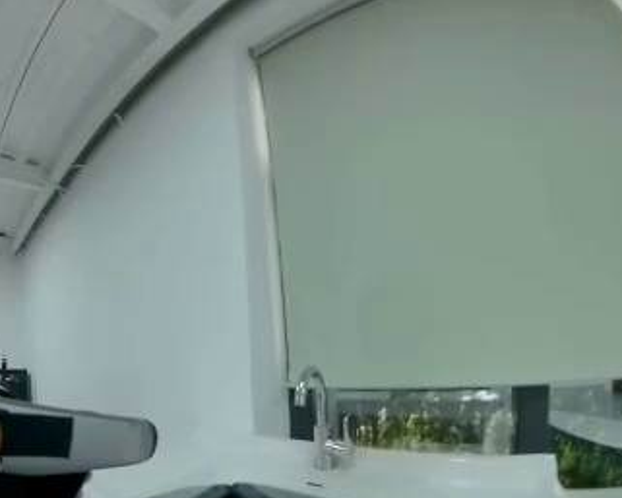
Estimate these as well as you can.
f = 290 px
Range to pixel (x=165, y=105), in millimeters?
Its depth is about 1412 mm.
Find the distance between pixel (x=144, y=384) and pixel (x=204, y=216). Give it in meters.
Roughly 0.752 m.
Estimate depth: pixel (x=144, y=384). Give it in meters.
0.995 m, roughly.
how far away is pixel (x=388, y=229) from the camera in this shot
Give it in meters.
Estimated at 0.923 m.
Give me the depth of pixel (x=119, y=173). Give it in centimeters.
Approximately 150.8 cm.
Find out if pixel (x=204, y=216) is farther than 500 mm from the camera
yes
